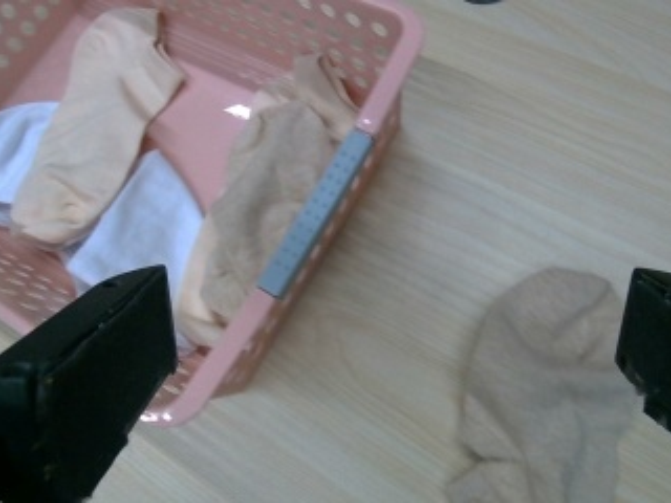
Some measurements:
[request] how far away is the surface at x=214, y=32 from the camera in this shot
(Unit: centimeters) Just the number.
[reply] 31.3
[request] What is the depth value of the surface at x=565, y=139? (Unit: centimeters) Just the number.
[reply] 26.4
[request] Please tell me the depth of the surface at x=506, y=464 as seen from the camera. (Unit: centimeters) Just the number.
[reply] 22.3
[request] Estimate the camera's range to the surface at x=412, y=434. (Unit: centimeters) Just the number.
[reply] 23.5
[request] Estimate the true distance between the surface at x=640, y=263 and the surface at x=412, y=434. (Unit: centimeters) Just the number.
[reply] 15.4
